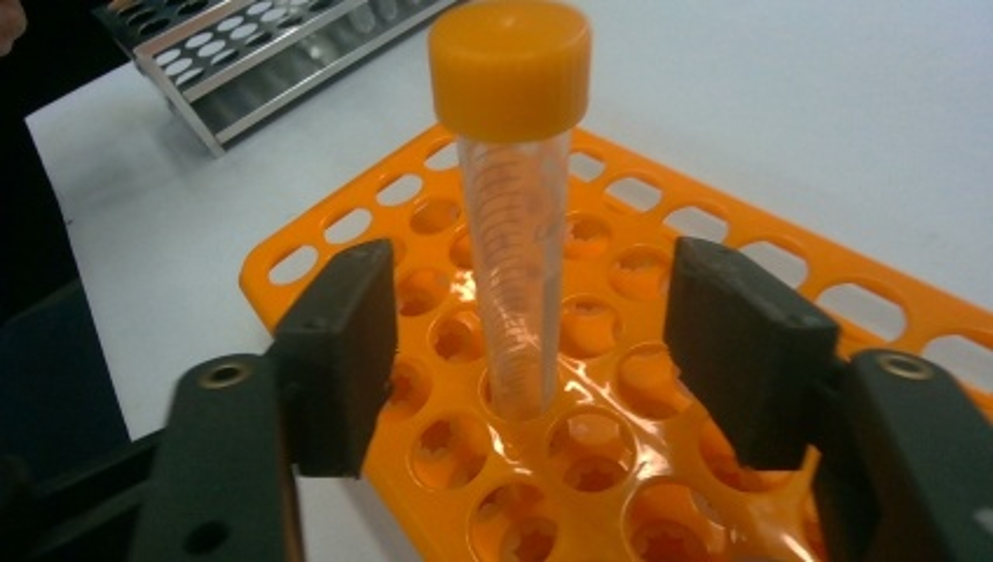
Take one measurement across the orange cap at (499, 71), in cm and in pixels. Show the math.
True size ~ 1.9 cm
Edge pixels: (432, 71), (589, 71)
Size in pixels = 589 - 432 = 157 px
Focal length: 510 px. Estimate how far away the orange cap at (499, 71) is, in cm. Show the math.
Depth = focal length * true size / size in pixels = 510 * 1.9 / 157 = 6.2 cm
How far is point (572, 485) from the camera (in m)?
0.107
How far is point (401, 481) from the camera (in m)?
0.114
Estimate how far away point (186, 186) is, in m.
0.307
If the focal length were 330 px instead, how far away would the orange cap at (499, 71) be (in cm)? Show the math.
Depth = focal length * true size / size in pixels = 330 * 1.9 / 157 = 4.0 cm
